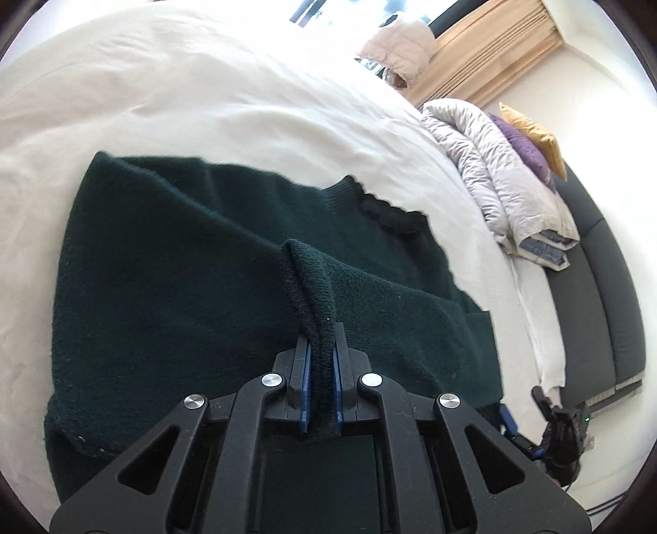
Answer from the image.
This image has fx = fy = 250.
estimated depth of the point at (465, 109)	97.1cm
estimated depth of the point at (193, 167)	14.2cm
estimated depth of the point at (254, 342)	12.7cm
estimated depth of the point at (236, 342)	12.2cm
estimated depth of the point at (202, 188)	14.4cm
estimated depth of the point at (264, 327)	13.4cm
